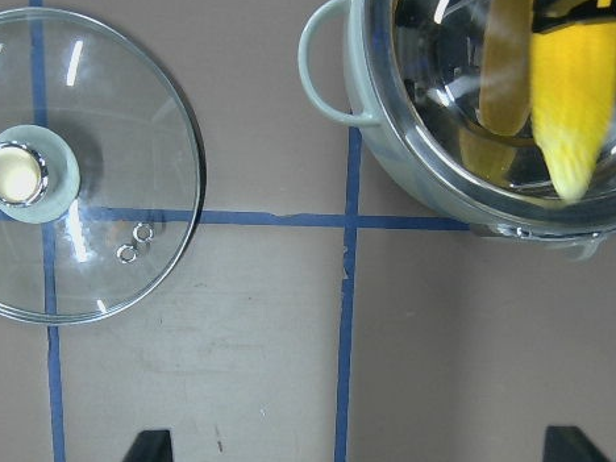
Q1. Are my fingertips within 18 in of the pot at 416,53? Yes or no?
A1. yes

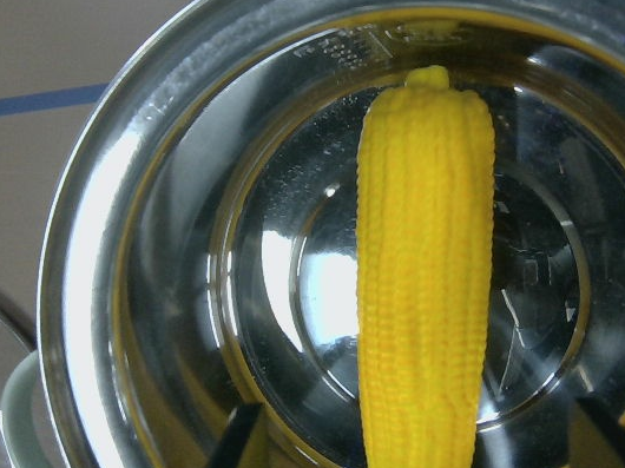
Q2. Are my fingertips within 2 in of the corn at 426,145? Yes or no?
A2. no

